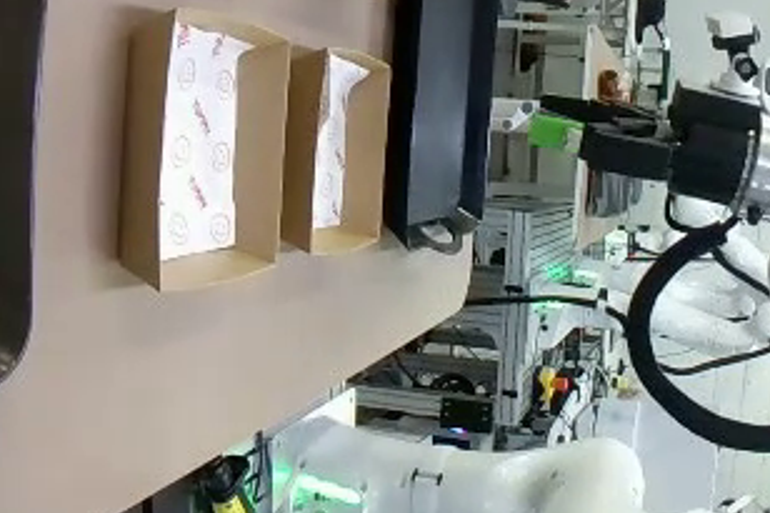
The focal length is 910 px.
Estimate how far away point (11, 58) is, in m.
0.323
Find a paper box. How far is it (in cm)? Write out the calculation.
Location: (203, 108)
Opposite edges: (195, 285), (212, 13)
Span in the image = sqrt((212 - 195)**2 + (285 - 13)**2) = 273 px
True span ~ 15.7 cm
Distance = focal length * true span / span in the image = 910 * 15.7 / 273 = 52.3 cm
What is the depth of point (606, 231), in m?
2.988
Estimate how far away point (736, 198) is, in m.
0.677
